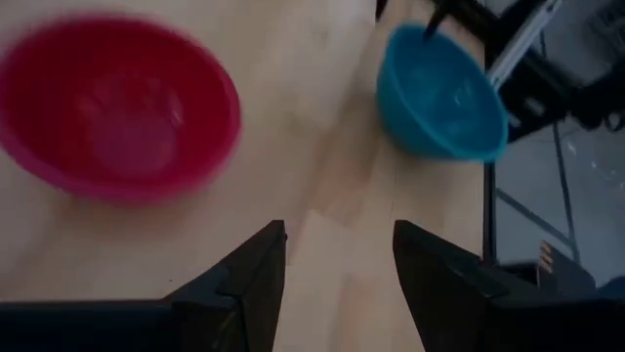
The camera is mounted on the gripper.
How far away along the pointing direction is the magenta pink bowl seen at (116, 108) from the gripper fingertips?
4.4 inches
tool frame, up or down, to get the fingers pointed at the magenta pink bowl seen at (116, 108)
up
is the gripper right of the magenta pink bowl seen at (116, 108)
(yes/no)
yes
